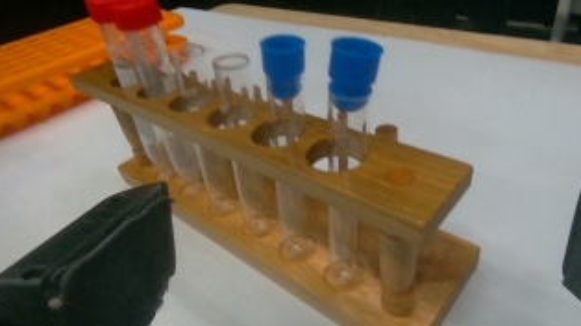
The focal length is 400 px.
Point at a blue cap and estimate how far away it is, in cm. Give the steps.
Location: (282, 47)
Opposite edges: (283, 36), (283, 97)
Size in the image = 97 - 36 = 61 px
Actual size ≈ 2.2 cm
Distance from the camera = focal length × actual size / size in the image = 400 × 2.2 / 61 = 14.4 cm
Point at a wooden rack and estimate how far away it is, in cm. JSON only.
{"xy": [402, 189], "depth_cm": 12.9}
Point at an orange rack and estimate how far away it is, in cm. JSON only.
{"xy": [4, 87], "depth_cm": 35.7}
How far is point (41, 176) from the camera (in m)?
0.316
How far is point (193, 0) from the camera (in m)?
1.428
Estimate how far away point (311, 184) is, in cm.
14.2
